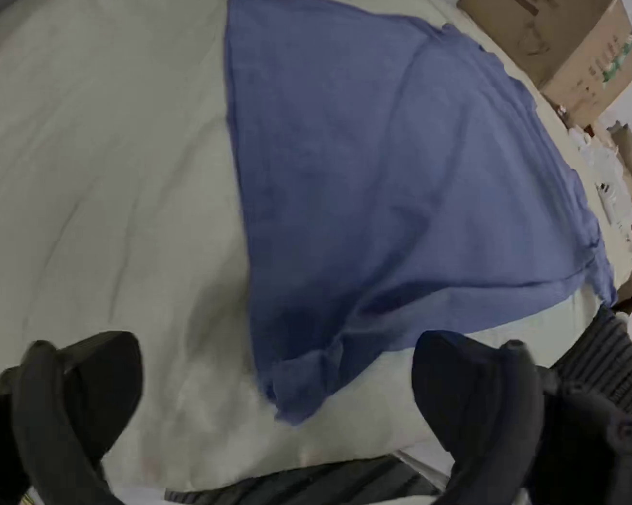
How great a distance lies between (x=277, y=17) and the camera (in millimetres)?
230

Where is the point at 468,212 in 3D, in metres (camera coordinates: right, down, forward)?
(0.126, -0.028, 0.203)

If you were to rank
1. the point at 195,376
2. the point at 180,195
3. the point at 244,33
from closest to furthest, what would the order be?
the point at 195,376, the point at 180,195, the point at 244,33

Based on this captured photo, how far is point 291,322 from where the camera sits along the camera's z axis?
0.136m

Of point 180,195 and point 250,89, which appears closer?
point 180,195

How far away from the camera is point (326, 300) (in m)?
0.145

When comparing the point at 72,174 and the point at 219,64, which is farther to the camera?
the point at 219,64

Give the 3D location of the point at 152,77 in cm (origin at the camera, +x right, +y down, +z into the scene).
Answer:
(-12.6, -13.5, 15.7)

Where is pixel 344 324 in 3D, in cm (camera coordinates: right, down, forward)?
(1.6, 3.9, 14.6)

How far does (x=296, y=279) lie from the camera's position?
143 millimetres

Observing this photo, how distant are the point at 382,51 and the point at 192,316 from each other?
1.059 feet

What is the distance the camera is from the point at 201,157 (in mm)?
148

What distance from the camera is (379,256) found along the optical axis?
0.536 feet

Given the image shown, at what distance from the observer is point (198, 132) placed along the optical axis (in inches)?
6.03

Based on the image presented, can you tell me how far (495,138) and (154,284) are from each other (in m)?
0.348

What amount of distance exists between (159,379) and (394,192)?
0.178m

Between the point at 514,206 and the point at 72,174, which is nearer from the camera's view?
the point at 72,174

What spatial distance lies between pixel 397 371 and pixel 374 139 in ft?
0.526

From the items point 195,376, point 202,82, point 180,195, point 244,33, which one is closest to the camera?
point 195,376

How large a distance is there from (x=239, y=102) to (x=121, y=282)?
0.143m

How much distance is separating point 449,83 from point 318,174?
24.7 centimetres

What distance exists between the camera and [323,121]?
18.5 cm

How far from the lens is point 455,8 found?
575mm
